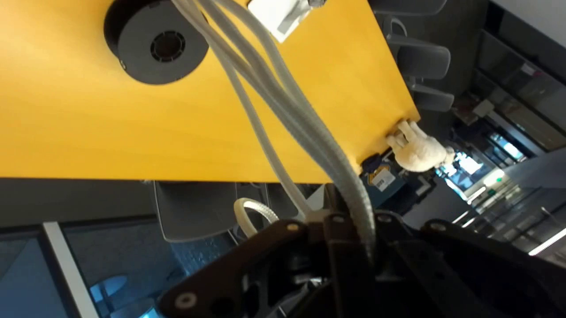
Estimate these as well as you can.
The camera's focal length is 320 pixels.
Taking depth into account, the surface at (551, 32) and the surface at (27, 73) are 17ft apart.
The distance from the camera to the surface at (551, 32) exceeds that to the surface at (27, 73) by 11ft.
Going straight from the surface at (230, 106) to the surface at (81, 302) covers 8ft.
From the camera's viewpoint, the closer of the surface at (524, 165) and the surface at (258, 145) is the surface at (258, 145).
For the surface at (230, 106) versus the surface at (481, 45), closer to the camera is the surface at (230, 106).
